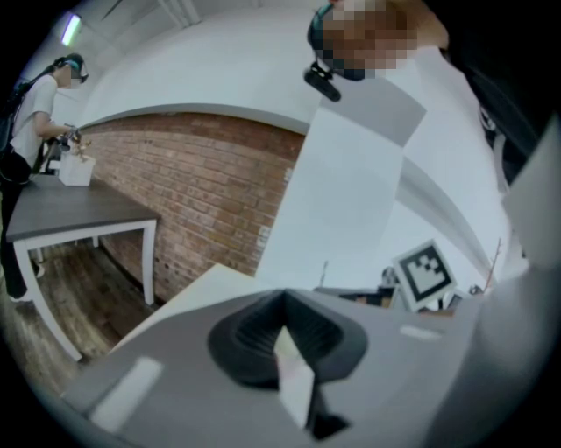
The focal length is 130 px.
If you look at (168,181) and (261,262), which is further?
(168,181)

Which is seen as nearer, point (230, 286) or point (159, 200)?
point (230, 286)

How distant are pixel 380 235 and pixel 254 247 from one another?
55.5 cm

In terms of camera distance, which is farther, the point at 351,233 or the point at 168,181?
the point at 168,181

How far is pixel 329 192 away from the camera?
42.5 cm

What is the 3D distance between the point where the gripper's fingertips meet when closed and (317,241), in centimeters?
35.1

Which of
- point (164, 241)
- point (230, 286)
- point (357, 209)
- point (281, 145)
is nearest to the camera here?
point (230, 286)

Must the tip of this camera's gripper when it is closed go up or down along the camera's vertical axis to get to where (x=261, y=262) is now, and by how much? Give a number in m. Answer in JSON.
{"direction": "down", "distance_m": 0.082}

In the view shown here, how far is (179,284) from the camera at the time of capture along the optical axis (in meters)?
0.684

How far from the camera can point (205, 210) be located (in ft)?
2.088

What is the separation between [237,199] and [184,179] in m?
0.353

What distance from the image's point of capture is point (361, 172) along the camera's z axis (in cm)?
41.4

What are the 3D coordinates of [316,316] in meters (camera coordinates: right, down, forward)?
(0.019, 0.051, 0.063)

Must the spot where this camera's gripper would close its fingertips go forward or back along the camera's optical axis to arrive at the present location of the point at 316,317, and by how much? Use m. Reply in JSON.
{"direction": "back", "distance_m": 0.048}

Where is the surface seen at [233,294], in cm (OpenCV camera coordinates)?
(-14.5, 21.3, 36.1)

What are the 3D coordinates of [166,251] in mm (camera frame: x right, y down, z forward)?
(-716, 172, 667)

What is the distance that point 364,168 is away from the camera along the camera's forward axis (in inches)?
16.22

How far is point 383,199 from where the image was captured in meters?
0.420

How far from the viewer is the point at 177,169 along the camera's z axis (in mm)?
624

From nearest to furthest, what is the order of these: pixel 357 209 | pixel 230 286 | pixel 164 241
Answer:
pixel 230 286
pixel 357 209
pixel 164 241

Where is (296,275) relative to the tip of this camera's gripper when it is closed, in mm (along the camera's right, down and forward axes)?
(47, 131, 347)

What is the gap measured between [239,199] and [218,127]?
0.439 m

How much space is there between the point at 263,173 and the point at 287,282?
1.618ft

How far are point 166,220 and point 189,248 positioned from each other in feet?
0.794

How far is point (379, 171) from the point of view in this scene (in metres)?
0.411

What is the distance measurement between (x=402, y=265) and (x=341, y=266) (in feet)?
1.140

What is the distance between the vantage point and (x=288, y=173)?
0.607 meters
